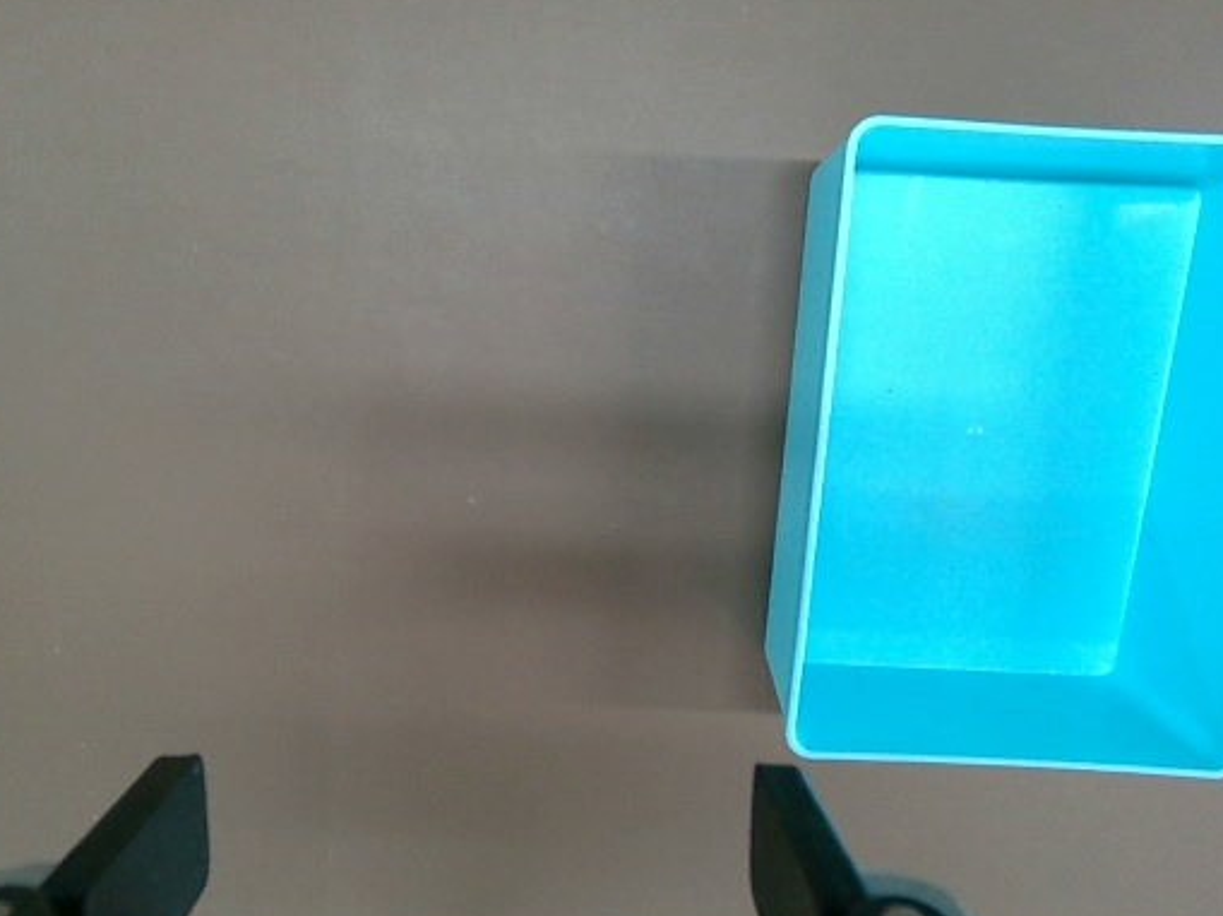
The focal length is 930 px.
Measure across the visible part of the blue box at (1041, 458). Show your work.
Actual size: about 31.8 cm
Opposite edges: (1026, 762), (1059, 129)
Apparent size = sqrt((1059 - 1026)^2 + (762 - 129)^2) = 634 px
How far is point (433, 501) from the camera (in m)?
0.562
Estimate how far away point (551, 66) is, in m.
0.514
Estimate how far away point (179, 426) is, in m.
0.555
